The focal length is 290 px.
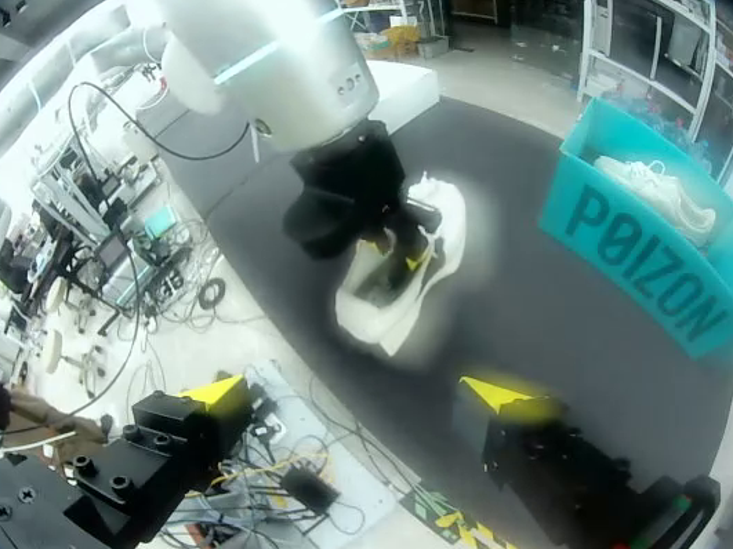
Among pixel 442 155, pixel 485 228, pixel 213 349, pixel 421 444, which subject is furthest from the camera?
pixel 213 349

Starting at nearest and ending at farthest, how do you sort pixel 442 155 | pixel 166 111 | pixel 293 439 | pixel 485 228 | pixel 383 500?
pixel 485 228 < pixel 442 155 < pixel 383 500 < pixel 293 439 < pixel 166 111

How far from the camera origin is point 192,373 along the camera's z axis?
1.268m

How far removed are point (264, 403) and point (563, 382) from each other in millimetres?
1004

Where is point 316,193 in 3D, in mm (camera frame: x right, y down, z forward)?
(-43, -70, 245)

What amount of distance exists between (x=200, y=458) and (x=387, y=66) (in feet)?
2.849

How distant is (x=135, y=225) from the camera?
5.910 feet

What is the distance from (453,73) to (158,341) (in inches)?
132.76

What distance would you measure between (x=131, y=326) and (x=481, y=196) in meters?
2.195

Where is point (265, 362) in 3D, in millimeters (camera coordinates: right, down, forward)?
(-411, 359, 1106)

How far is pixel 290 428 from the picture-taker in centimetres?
93.5

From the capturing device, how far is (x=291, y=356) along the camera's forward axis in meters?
1.195

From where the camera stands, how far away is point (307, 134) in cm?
16.9

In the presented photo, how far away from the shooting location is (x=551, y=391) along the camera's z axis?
0.978ft

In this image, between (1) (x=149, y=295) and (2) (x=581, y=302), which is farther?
(1) (x=149, y=295)

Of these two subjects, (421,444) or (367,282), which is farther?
(367,282)

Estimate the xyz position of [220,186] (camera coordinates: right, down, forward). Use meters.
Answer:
(-0.388, -0.235, 0.683)

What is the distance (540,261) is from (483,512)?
1.189 feet

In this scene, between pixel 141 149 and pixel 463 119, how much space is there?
4395mm

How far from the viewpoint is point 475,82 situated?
7.119 feet

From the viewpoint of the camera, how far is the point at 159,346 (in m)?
1.401

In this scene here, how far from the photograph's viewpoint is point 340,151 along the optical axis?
19.8cm

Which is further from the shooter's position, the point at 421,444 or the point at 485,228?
the point at 485,228
